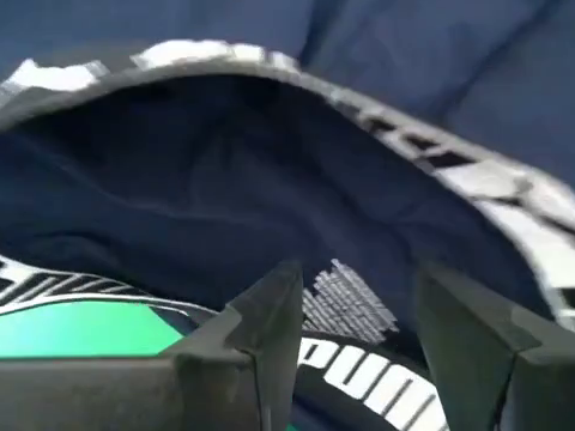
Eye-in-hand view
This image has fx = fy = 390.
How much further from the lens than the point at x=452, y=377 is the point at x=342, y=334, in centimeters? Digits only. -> 6.3
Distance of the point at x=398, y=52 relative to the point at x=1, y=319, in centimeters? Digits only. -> 20.8
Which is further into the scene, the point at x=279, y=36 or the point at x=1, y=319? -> point at x=1, y=319
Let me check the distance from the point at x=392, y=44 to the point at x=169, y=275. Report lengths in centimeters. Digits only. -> 12.4
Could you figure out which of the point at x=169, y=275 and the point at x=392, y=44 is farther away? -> point at x=169, y=275
